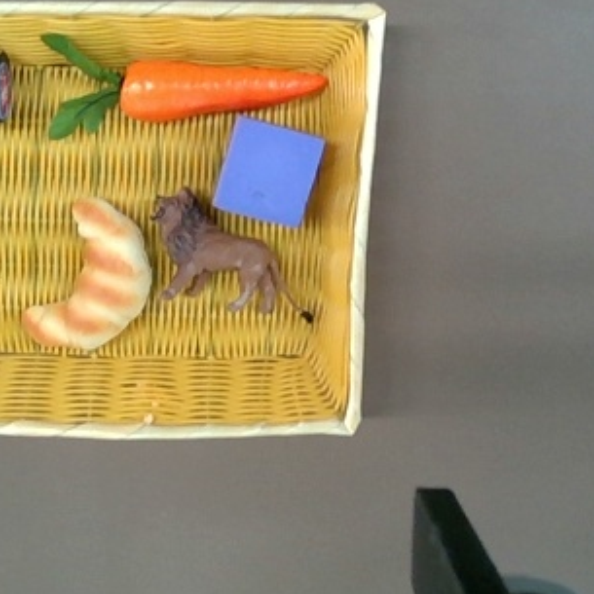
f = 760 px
Question: If the carrot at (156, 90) drifted to the left in the image, would it gain clearance from the purple block at (269, 170)?
Answer: Yes.

Question: Taking x as the pixel column, increasing rightward, which object would argmax over x return: the carrot or the purple block at (269, 170)?
Answer: The purple block.

